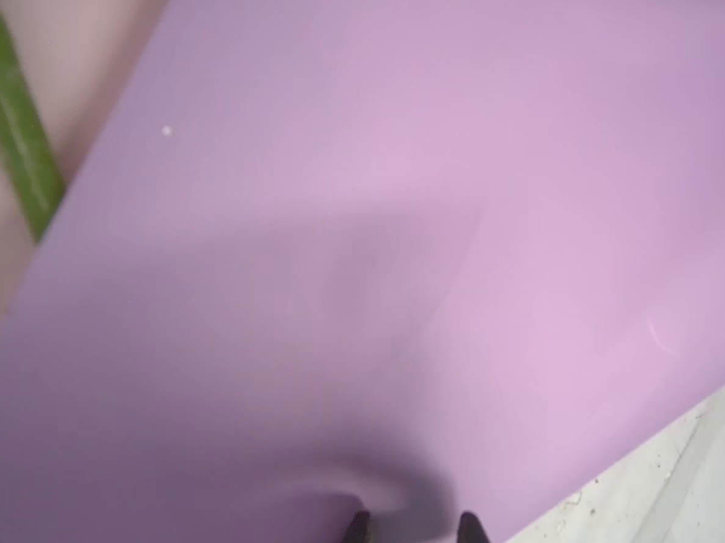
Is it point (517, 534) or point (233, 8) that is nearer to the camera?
point (233, 8)

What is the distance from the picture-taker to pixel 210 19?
0.238 feet

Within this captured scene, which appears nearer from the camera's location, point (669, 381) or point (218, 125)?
point (218, 125)

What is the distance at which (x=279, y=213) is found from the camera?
0.077 meters

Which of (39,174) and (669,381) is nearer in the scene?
(39,174)

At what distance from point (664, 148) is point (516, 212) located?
56 mm

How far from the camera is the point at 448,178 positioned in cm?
8.3

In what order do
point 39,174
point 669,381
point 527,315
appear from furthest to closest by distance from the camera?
1. point 669,381
2. point 527,315
3. point 39,174

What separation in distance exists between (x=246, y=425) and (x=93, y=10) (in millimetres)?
67

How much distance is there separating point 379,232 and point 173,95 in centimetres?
3.9

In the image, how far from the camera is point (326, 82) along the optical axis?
7.5cm

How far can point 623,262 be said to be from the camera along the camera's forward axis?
109mm

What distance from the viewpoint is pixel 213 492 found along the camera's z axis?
82 mm

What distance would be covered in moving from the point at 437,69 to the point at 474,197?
24mm

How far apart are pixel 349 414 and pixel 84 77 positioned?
70mm

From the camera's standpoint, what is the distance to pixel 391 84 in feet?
0.255

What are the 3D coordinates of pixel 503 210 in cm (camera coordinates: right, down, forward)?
(3.1, -1.2, 8.8)

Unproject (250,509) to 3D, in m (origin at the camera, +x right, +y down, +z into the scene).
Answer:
(-0.022, 0.045, 0.085)

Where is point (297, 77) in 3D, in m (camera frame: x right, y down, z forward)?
(-0.010, -0.030, 0.074)

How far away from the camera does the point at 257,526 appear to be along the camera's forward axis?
8.6 cm

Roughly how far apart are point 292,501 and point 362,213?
2.29 inches

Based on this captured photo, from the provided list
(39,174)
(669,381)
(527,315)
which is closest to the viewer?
(39,174)

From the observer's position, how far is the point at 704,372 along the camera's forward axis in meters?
0.149
